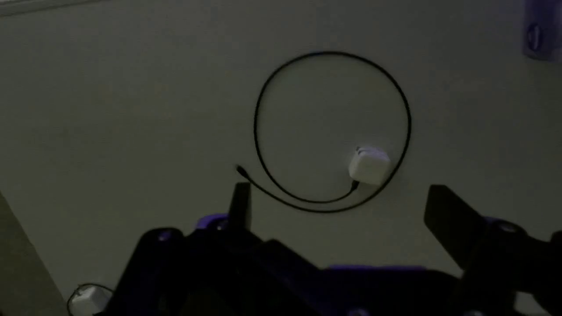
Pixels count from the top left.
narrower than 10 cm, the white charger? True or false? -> true
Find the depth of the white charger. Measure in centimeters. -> 44.1 cm or so.
